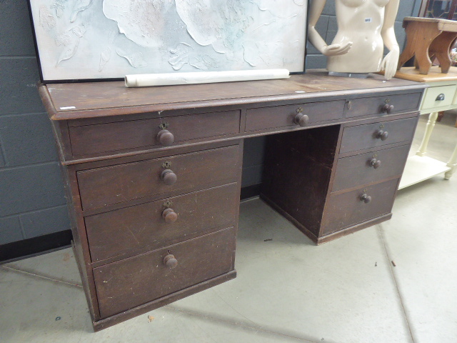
1. The left pedestal of desk at x=150, y=206 — how wide is it in reality, in m?
0.61
2. what length is the desk drawer at x=151, y=131
Report lengths in m.
0.56
3. Find the distance between the left pedestal of desk at x=150, y=206 and the camera. Report lengths in m.
1.58
4. Which of these two is further from the camera: the desk drawer at x=151, y=131, the white rolled paper?
white rolled paper
5. The length of the white rolled paper is what, in m?
0.65
6. Find the distance between the white rolled paper at x=201, y=78 and the desk drawer at x=151, y=131. Report lengths in m.
0.43
